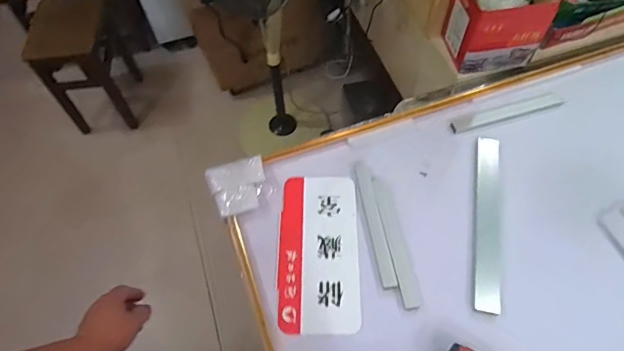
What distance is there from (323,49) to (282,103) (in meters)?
0.347

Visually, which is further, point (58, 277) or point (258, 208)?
point (58, 277)

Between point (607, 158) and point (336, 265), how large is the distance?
24.01 inches

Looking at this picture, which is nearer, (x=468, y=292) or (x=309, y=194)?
(x=468, y=292)

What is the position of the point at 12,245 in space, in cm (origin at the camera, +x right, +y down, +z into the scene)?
(-128.7, 30.0, 184.9)

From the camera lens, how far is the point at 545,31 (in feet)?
3.073

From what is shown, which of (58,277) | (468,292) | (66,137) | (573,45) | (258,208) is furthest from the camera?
(66,137)

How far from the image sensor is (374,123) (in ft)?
3.060

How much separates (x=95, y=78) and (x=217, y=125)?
1.762 ft

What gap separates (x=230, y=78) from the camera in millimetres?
2012

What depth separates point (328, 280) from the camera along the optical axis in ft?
2.500

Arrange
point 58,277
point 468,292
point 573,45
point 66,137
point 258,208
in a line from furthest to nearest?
point 66,137
point 58,277
point 573,45
point 258,208
point 468,292

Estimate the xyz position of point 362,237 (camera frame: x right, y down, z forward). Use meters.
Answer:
(0.093, 0.116, 0.796)

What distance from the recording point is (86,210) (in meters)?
1.923

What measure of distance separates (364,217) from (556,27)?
665 millimetres

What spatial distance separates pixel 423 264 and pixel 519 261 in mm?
171

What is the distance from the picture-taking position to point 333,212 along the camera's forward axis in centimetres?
82.6

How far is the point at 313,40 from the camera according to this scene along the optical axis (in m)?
1.915

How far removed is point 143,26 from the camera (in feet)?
7.273

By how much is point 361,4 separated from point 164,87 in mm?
1115

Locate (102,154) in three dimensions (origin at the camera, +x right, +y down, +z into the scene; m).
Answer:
(-0.982, -0.096, 2.010)

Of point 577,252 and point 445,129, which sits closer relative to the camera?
point 577,252

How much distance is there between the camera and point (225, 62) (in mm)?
1937
